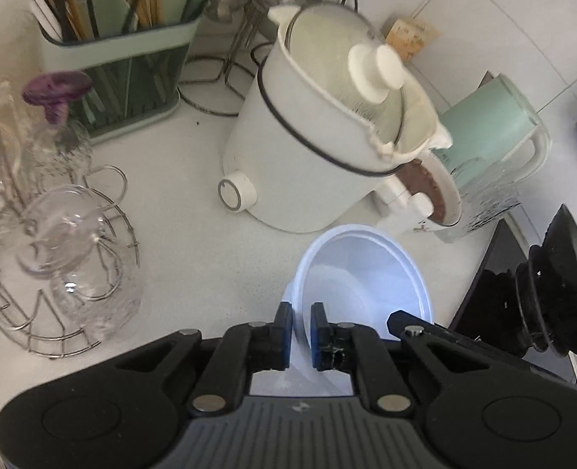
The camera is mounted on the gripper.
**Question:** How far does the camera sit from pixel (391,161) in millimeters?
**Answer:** 241mm

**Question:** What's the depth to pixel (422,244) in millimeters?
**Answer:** 462mm

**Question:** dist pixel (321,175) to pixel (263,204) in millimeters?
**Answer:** 79mm

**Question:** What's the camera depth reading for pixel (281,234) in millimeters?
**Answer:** 353mm

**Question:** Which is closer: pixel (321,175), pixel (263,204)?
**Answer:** pixel (321,175)

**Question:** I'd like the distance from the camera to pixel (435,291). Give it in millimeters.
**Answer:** 430mm

